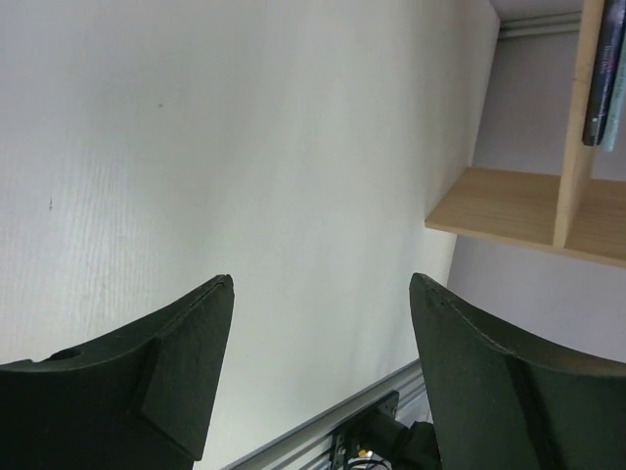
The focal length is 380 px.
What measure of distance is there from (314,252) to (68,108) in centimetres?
28.0

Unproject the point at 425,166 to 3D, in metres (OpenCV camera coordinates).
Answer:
(0.179, -0.114, 0.633)

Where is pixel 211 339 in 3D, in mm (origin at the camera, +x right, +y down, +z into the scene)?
(-34, 33, 122)

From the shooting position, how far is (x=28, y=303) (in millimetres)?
239

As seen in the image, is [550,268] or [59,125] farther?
[550,268]

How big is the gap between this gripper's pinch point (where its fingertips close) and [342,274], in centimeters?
36.0

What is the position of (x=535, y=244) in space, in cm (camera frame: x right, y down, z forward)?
(32.4, 1.3, 56.5)

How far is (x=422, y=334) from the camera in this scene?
13.0 centimetres

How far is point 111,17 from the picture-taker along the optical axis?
0.240 metres

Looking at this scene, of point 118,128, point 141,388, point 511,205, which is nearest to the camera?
point 141,388

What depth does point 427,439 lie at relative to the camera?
57.1 cm

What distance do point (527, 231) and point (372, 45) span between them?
0.365 meters

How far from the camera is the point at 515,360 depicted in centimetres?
6.8

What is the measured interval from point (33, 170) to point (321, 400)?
0.445m

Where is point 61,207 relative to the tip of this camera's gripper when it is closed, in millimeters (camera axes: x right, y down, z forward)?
(-165, -37, 92)

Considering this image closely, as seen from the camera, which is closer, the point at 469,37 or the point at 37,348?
the point at 37,348

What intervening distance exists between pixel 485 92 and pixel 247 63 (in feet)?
2.054

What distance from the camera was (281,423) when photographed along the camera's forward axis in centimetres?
47.2

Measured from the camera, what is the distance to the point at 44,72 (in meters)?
0.221

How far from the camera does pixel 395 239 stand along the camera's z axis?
60.2cm

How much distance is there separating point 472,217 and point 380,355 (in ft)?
0.931

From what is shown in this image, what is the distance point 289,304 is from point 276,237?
0.280ft

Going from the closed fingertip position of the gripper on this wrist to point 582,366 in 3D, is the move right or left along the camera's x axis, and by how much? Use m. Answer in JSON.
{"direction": "right", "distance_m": 0.041}

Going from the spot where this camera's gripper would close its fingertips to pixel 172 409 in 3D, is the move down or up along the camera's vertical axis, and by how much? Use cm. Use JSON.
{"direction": "down", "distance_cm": 2.3}

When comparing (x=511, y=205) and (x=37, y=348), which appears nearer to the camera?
(x=37, y=348)

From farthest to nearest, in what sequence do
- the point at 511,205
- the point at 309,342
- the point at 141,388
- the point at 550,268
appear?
the point at 550,268 > the point at 511,205 > the point at 309,342 > the point at 141,388

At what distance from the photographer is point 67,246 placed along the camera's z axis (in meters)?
0.249
